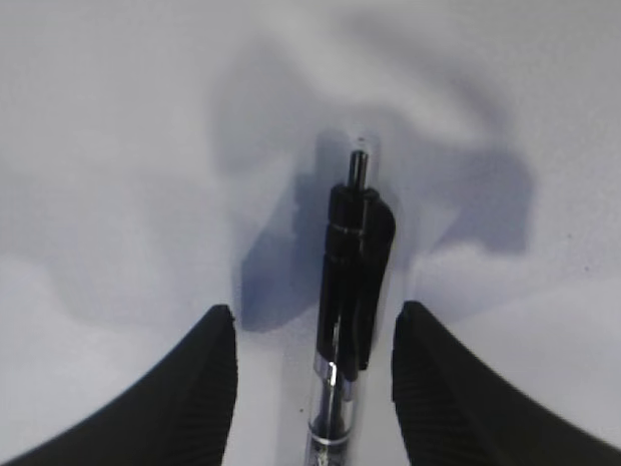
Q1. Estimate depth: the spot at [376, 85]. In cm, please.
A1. 10.9 cm, roughly.

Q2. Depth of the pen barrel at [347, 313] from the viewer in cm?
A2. It's roughly 12.0 cm from the lens.

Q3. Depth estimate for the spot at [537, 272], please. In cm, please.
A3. Estimated at 12.3 cm.

